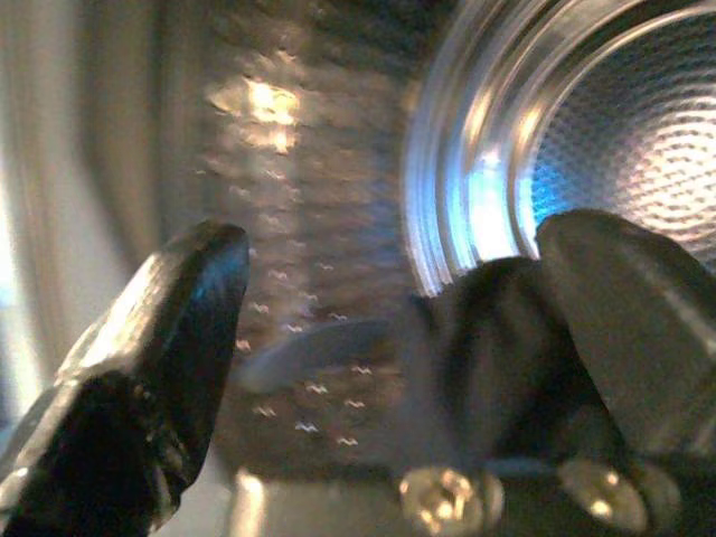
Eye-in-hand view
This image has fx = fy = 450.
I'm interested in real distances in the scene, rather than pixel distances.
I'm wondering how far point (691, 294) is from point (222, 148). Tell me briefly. I'd say 408 mm.
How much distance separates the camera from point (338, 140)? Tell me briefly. The camera is 511 mm from point (338, 140).
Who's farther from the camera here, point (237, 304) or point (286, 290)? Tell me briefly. The farther one is point (286, 290).
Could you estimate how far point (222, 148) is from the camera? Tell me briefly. Close to 416 mm.
